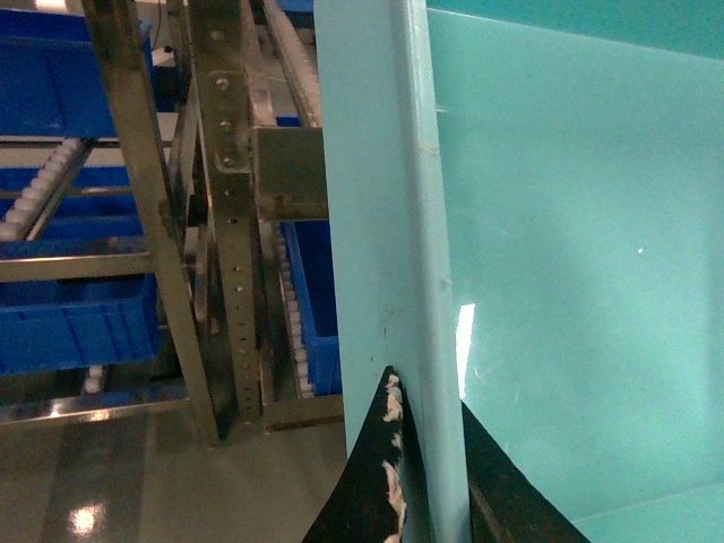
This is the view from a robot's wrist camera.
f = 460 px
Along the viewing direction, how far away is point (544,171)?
Roughly 0.194 m
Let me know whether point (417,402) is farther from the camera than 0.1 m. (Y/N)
N
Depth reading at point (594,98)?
Roughly 0.206 m
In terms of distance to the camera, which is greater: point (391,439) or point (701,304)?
Point (701,304)
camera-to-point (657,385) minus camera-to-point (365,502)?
Roughly 0.133 m
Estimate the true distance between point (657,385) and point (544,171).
Roughly 0.104 m
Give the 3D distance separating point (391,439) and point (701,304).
Roughly 0.207 m
